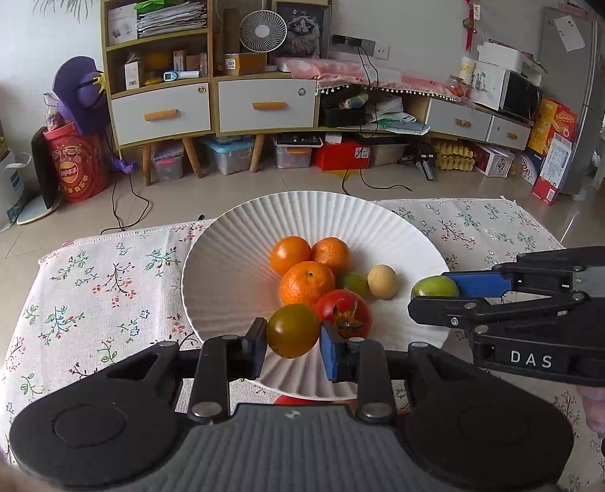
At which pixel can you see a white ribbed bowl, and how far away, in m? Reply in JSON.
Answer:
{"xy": [239, 241], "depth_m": 0.249}

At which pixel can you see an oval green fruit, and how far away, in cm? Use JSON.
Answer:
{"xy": [433, 287], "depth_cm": 17.1}

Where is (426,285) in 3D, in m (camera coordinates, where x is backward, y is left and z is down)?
(-0.174, -0.080, 0.025)

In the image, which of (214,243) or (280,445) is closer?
(280,445)

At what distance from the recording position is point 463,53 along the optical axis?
47.02 inches

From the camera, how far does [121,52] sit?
0.703 meters

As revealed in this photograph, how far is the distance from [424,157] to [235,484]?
139.0 cm

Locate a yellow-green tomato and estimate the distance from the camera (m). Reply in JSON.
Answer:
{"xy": [293, 330], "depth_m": 0.140}

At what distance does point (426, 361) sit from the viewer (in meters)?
0.083

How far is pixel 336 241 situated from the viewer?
242 mm

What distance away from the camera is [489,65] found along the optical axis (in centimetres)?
111.9

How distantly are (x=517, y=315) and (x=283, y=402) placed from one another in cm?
13.3

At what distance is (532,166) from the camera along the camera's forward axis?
4.805 ft

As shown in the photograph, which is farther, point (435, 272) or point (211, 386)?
point (435, 272)

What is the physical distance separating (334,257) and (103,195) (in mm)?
1141

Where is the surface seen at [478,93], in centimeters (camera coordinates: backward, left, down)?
(-125.7, -101.3, -88.5)

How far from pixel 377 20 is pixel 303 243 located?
141.0 centimetres

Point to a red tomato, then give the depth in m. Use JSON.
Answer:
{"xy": [345, 310], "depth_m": 0.170}

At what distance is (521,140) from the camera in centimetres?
136.8

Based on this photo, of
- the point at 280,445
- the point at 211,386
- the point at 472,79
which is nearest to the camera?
the point at 280,445

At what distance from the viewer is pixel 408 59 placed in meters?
1.201
